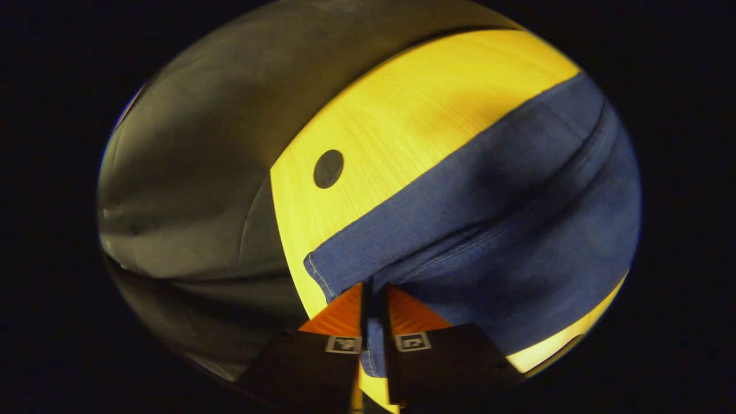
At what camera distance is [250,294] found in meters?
0.443

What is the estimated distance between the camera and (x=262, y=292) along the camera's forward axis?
470mm

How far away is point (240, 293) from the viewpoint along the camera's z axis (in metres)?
0.424

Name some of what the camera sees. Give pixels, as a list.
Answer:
- yellow wooden table (402, 115)
- jeans (506, 230)
